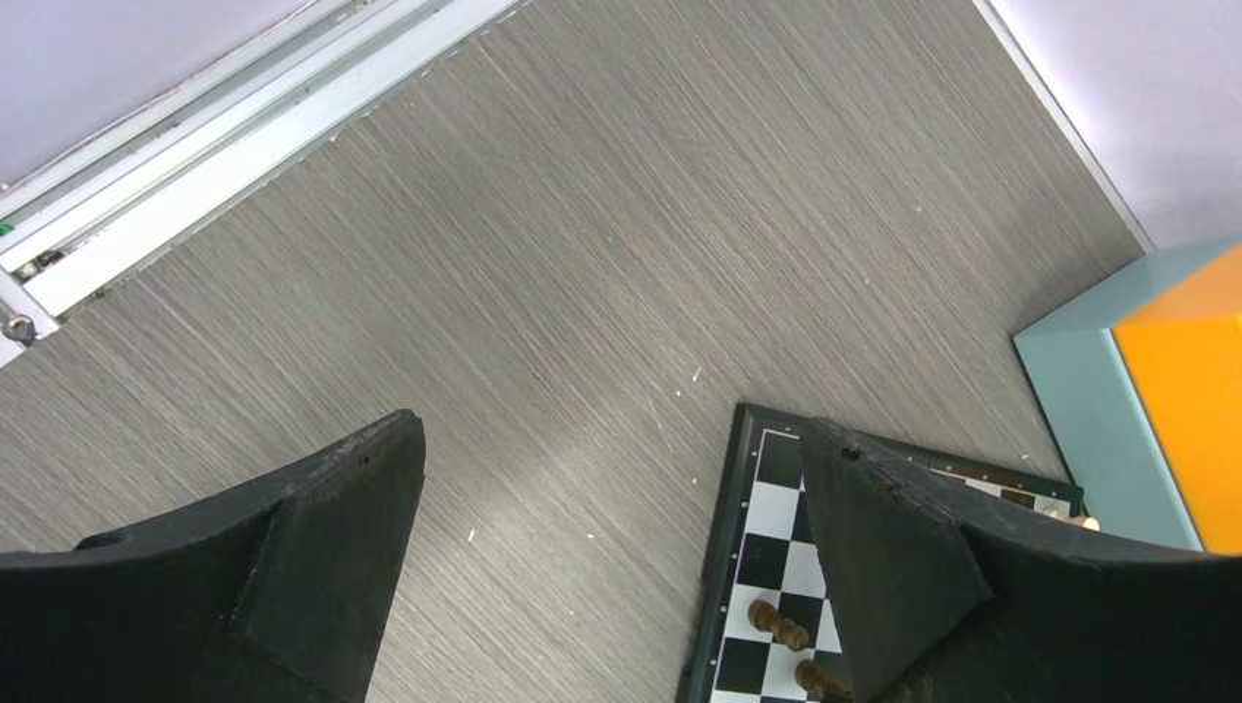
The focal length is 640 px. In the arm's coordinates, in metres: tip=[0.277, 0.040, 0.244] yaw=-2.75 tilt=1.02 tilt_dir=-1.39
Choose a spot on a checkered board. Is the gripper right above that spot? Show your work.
Checkered board: at (760, 564)
Where the gripper would land: (493, 428)
Gap right in the image ≈ 0.160 m
Gap up in the image ≈ -0.083 m
Image right, in the arm's axes = (cos(yaw), sin(yaw)) = (cos(-2.75), sin(-2.75)) = (-0.924, -0.382)
Image up, in the arm's axes = (-sin(yaw), cos(yaw)) = (0.382, -0.924)
Move = gap right × image right + gap up × image up = 0.160 × (-0.924, -0.382) + (-0.083) × (0.382, -0.924) = (-0.180, 0.016) m
Target = tip + move = (0.277, 0.040) + (-0.180, 0.016) = (0.097, 0.056) m
Distance to move = √((-0.180)² + 0.016²) = 0.181 m
Lined up (within 0.02 m)? 0.181 ≥ 0.02, so no
